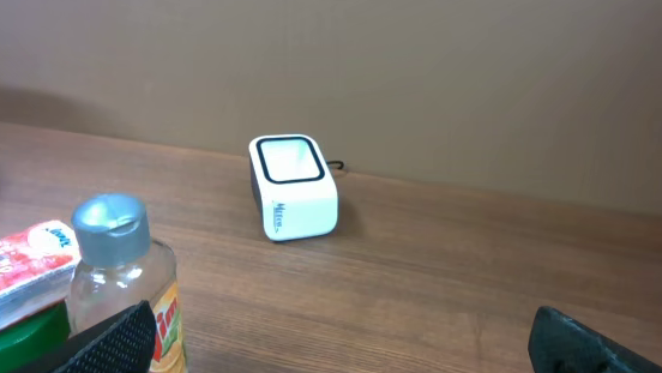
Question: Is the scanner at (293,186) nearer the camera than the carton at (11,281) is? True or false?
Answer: false

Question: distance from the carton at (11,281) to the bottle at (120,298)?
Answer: about 8 cm

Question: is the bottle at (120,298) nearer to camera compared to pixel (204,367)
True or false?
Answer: true

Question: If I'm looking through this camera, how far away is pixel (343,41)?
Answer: about 56 cm

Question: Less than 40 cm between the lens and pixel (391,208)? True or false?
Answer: false

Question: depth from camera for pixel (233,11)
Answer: about 58 cm

